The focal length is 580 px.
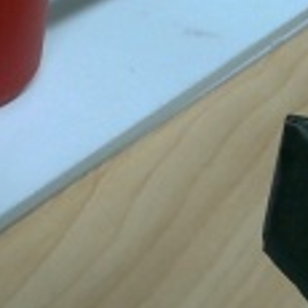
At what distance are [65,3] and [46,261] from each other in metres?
0.141

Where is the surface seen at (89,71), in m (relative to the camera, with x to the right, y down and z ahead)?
(-0.028, -0.036, 0.257)

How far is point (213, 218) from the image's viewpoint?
23.4 cm

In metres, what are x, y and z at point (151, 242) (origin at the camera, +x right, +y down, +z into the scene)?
(-0.002, 0.032, 0.219)

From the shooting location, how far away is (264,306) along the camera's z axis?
0.212 meters

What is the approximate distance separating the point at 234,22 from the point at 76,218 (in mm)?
138

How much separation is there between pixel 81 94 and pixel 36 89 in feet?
0.063

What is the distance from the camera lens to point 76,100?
0.798ft

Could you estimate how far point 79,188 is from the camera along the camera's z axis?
22.8cm

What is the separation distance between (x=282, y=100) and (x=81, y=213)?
0.386ft

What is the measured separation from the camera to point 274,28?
0.305m

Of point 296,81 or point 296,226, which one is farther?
point 296,81

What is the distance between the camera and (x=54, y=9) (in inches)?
11.14

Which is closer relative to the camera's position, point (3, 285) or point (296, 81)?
point (3, 285)

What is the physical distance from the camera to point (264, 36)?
300mm

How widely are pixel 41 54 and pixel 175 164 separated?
0.236ft

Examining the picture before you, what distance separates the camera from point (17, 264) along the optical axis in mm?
200

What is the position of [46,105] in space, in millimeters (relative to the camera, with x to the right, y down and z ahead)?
(-44, -20, 237)

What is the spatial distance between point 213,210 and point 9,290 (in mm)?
86

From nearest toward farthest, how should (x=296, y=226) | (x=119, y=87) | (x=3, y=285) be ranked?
(x=296, y=226), (x=3, y=285), (x=119, y=87)

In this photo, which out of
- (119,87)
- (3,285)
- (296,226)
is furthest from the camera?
(119,87)

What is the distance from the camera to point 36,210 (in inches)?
8.54

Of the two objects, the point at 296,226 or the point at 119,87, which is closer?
the point at 296,226
